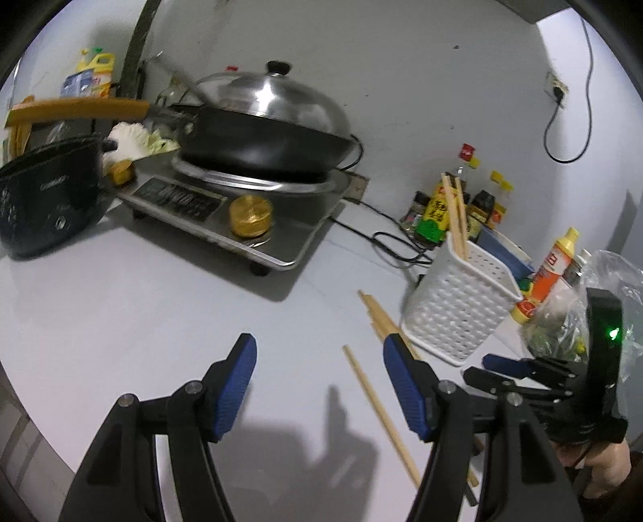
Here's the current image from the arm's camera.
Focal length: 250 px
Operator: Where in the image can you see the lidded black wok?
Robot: (265, 132)
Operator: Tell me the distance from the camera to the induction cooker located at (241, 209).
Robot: Roughly 21.1 centimeters
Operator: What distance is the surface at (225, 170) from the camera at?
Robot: Roughly 27.9 centimeters
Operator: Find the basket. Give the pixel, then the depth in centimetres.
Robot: (458, 305), 22.7 centimeters
